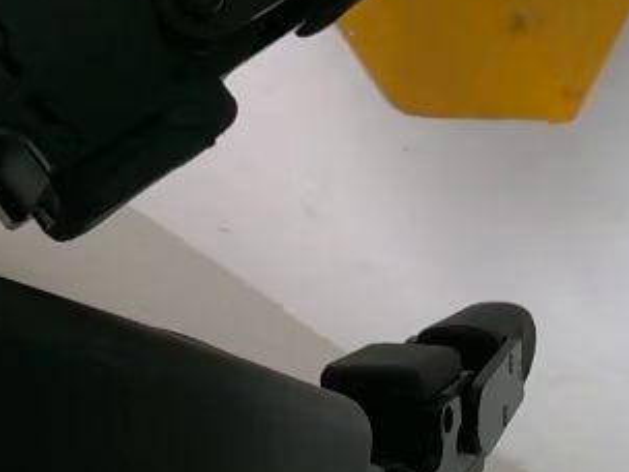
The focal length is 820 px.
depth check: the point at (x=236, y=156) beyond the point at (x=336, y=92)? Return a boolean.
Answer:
true
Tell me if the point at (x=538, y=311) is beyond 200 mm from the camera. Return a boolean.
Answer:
true
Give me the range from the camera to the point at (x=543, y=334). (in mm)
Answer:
396
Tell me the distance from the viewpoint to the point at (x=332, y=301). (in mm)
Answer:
552
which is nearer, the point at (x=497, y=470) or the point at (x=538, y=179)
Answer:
point at (x=538, y=179)
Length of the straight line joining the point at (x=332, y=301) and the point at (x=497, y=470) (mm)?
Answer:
222
